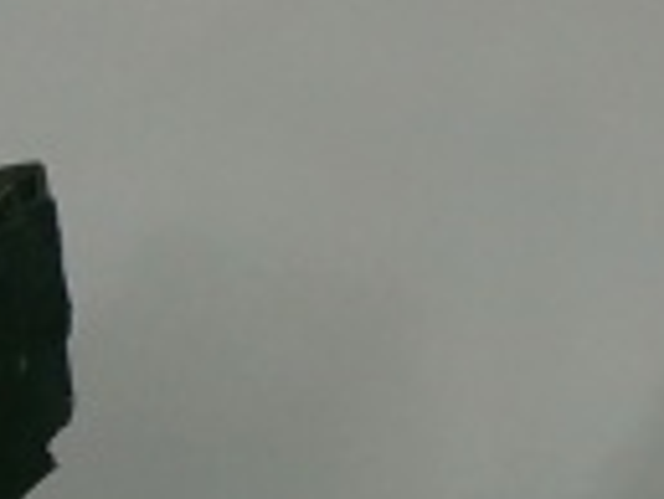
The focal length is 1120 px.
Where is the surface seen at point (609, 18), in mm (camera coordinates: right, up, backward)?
(57, 47, -220)

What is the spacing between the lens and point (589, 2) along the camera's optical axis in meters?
0.222

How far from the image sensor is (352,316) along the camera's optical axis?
176 mm

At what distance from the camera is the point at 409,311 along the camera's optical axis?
17.7cm

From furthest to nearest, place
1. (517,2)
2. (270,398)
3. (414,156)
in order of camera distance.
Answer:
(517,2) → (414,156) → (270,398)

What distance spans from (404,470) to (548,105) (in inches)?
3.10

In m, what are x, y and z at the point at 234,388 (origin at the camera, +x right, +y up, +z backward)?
(-0.013, -0.020, -0.168)

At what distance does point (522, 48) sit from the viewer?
21.3cm

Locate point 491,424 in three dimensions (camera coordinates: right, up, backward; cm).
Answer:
(2.4, -2.6, -16.6)

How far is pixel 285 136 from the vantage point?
19.7 cm

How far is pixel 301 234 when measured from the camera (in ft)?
0.607

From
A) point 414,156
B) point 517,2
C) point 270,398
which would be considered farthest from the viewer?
point 517,2

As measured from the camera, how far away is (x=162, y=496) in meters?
0.158

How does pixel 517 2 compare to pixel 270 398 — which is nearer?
pixel 270 398

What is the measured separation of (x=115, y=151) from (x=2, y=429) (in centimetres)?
11.2

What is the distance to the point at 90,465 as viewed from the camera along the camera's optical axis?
0.161m

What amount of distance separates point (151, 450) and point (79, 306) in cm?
2.7

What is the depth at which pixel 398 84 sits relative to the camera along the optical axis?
206 millimetres

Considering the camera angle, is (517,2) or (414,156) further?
(517,2)

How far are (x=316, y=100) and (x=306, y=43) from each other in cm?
1.4

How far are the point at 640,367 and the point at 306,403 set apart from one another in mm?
52

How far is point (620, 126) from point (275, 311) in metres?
0.075
